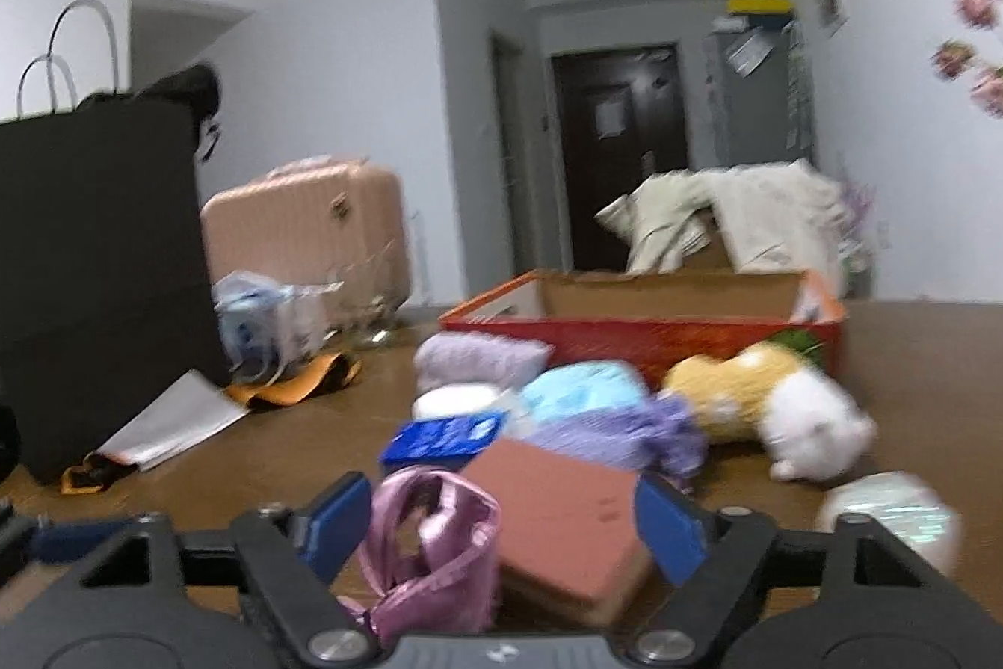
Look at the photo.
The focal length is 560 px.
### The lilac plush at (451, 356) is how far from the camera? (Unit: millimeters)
It's 423 millimeters away.

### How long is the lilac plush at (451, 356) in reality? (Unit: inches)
Estimated 4.1 inches.

